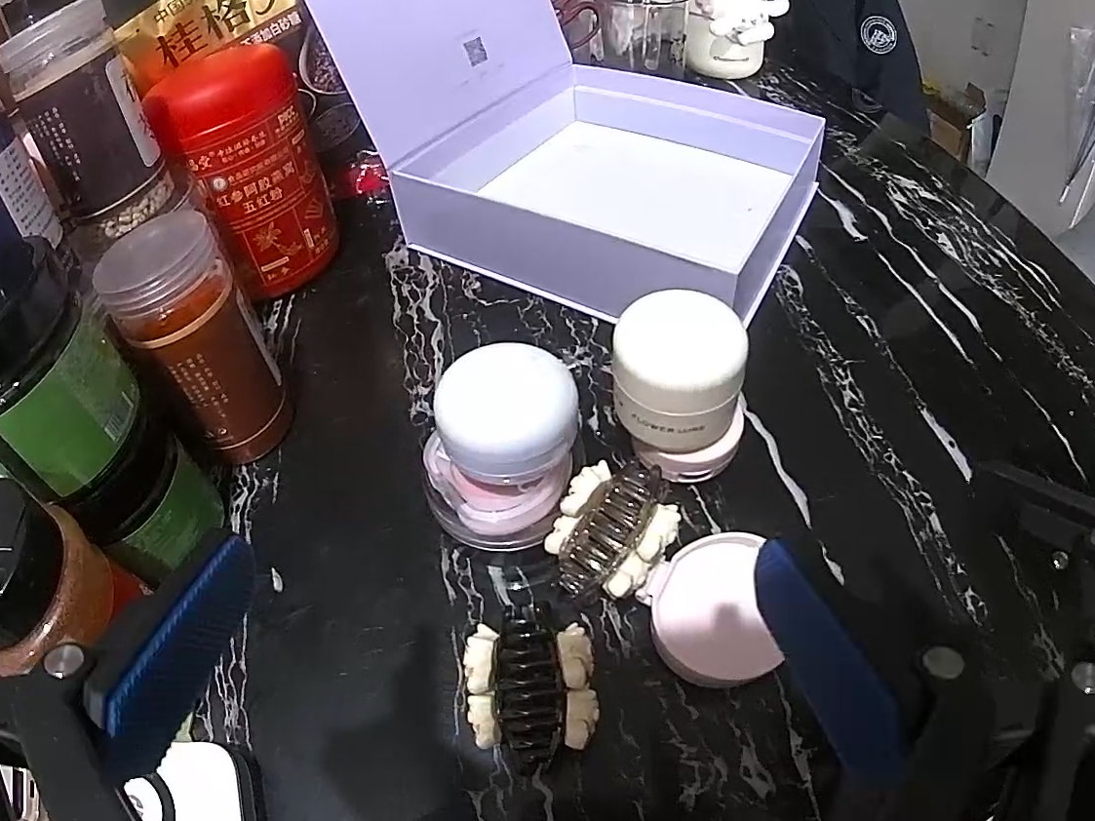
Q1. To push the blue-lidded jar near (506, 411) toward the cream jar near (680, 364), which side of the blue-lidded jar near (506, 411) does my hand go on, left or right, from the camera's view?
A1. Left.

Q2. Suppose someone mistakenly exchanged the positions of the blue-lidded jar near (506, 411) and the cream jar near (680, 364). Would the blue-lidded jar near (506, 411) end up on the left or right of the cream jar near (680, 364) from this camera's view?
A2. Right.

